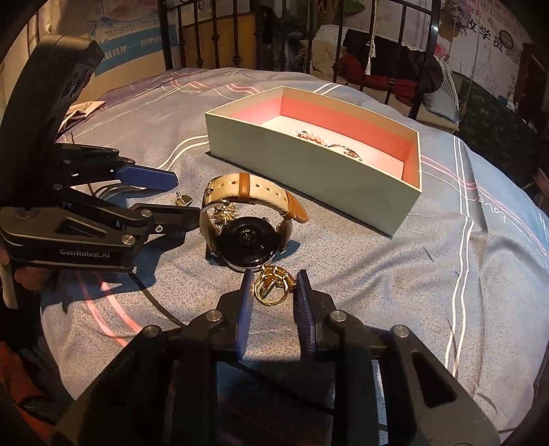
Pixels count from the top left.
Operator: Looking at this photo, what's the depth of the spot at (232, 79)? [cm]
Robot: 41.3
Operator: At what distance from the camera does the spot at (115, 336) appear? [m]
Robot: 0.082
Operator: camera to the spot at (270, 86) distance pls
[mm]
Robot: 350
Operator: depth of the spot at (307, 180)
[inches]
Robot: 6.5
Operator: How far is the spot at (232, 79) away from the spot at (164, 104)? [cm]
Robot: 17.2
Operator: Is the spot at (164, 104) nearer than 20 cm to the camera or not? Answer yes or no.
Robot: No
